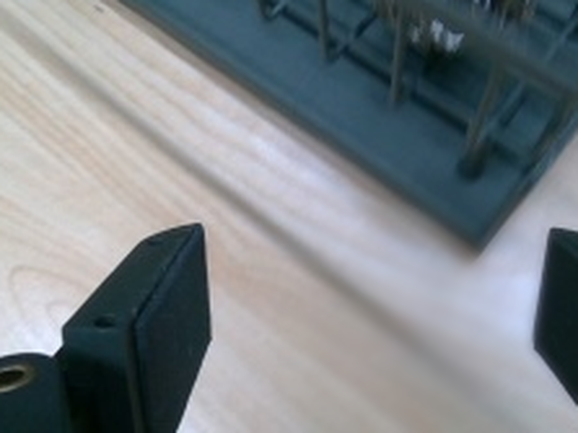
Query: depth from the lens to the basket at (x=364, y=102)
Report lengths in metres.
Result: roughly 0.207 m
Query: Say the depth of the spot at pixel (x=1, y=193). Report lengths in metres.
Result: roughly 0.233 m
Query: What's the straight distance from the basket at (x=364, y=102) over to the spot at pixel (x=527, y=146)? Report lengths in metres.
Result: roughly 0.059 m
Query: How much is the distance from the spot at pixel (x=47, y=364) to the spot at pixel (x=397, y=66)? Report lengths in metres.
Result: roughly 0.147 m
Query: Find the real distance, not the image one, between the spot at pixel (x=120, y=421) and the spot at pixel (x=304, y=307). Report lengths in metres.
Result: roughly 0.131 m
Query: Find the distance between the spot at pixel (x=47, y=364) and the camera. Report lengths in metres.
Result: roughly 0.071 m
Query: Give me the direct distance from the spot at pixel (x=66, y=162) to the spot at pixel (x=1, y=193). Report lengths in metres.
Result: roughly 0.028 m
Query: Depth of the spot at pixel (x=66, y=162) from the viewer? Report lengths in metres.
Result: roughly 0.235 m
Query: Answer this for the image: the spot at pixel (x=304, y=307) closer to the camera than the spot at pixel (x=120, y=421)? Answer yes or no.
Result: no
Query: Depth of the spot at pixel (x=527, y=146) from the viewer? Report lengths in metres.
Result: roughly 0.186 m
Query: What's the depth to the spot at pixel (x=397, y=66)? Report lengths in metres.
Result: roughly 0.184 m
